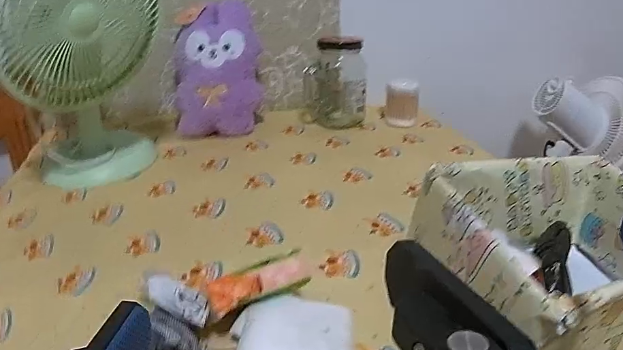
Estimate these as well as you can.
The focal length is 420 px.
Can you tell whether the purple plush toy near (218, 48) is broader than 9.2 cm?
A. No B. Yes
B
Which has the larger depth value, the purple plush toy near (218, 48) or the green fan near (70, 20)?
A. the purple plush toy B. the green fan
A
